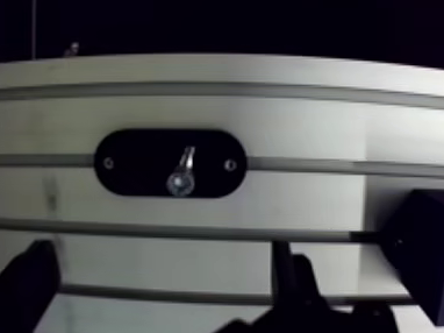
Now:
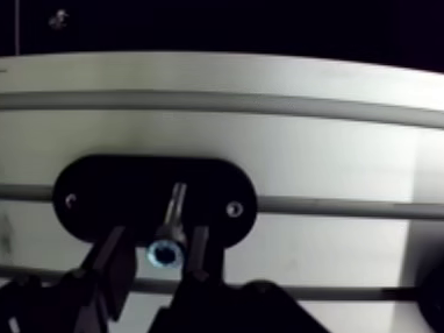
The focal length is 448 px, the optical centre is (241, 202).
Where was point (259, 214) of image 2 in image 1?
[248, 171]
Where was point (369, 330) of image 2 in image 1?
[341, 268]
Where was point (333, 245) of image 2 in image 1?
[307, 195]
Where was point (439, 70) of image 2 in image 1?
[381, 60]
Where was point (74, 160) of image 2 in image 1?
[110, 133]
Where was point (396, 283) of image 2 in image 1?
[360, 228]
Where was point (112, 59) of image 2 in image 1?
[140, 59]
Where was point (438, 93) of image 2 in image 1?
[381, 77]
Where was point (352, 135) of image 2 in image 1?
[317, 110]
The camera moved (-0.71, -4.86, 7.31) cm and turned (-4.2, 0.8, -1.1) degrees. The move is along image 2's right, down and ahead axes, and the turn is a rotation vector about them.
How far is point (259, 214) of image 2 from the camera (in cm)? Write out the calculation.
In image 1: (248, 171)
Lens distortion: small
Without the rotation = (248, 171) rotated by (4.2, -0.8, 1.1) degrees = (243, 138)
Shift in y = 138 - 214 = -76 px
Pixels from centre = 138 - 202 = -64 px
Depth = (focal length * move down - pixels from centre * move ahead) / shift = (448 * (-4.86) - (-64) * 7.31) / (-76) = (-2177.28 - (-467.84)) / (-76) = -1709.44 / (-76) = 22.5 cm
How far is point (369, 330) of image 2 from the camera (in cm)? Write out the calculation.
In image 1: (341, 268)
Lens distortion: too large to triangulate
Depth ≈ 24.9 cm
